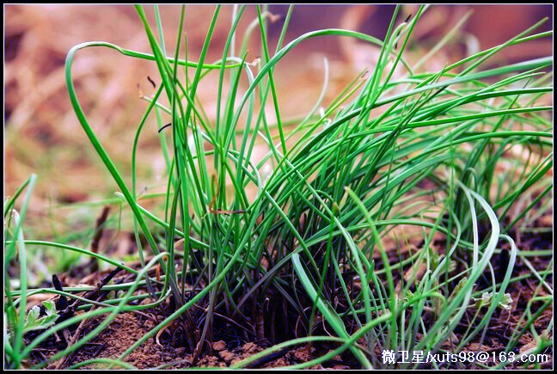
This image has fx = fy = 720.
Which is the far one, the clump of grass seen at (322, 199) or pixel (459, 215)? pixel (459, 215)
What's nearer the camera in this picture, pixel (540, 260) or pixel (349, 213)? pixel (349, 213)
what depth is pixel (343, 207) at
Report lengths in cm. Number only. 43.0
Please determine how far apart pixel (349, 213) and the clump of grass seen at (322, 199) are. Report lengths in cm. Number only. 2.3
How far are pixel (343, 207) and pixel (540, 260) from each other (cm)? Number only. 19.8
